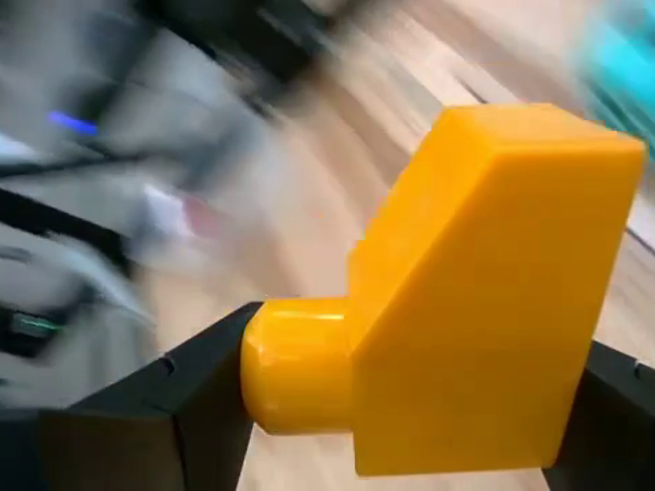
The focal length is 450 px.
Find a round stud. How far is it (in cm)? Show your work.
Location: (289, 371)
Opposite edges: (292, 299), (298, 434)
Size in the image = √((298 − 292)² + (434 − 299)²) = 135 px
True size ≈ 2.4 cm
Distance from the camera = focal length × true size ÷ size in the image = 450 × 2.4 ÷ 135 = 8.0 cm
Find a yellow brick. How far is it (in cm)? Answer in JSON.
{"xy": [481, 285], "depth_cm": 6.3}
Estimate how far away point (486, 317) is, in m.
0.065
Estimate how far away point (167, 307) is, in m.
0.582
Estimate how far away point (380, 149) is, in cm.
45.1
